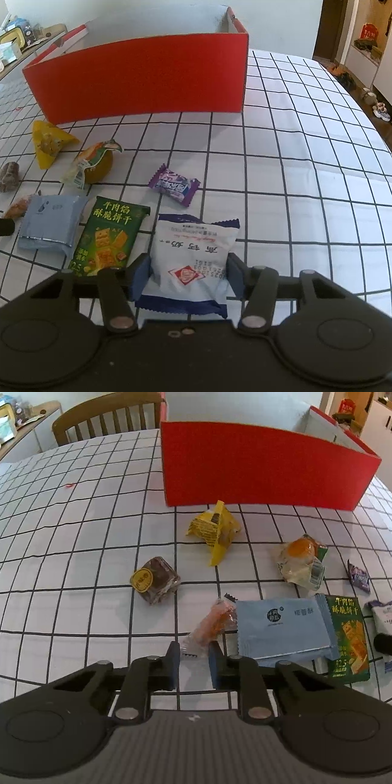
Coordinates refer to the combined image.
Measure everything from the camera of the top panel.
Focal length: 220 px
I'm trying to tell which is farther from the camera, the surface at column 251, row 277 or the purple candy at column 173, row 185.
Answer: purple candy at column 173, row 185
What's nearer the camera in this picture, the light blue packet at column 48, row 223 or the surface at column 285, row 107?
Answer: light blue packet at column 48, row 223
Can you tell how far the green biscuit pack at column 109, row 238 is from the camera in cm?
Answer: 16.9
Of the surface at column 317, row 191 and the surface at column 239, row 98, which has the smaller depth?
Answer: surface at column 317, row 191
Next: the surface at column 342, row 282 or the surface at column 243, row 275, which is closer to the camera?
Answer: surface at column 243, row 275
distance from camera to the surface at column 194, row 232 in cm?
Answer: 14.7
